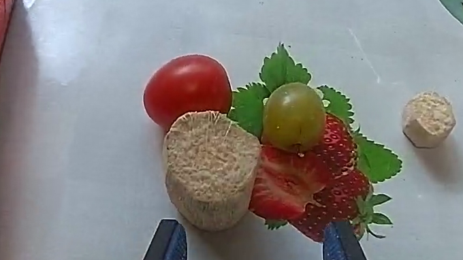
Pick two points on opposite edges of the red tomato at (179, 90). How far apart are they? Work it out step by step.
Real span: about 3.4 cm
Edges: (143, 101), (228, 77)
Apparent span = sqrt((228 - 143)^2 + (101 - 77)^2) = 88 px
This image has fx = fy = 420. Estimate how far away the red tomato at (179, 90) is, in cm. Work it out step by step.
Depth = focal length * real span / apparent span = 420 * 3.4 / 88 = 16.2 cm
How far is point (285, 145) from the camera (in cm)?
16.3
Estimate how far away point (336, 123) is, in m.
0.187
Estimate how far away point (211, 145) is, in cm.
14.0
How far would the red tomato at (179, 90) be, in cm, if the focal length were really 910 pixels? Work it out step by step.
Depth = focal length * real span / apparent span = 910 * 3.4 / 88 = 35.2 cm
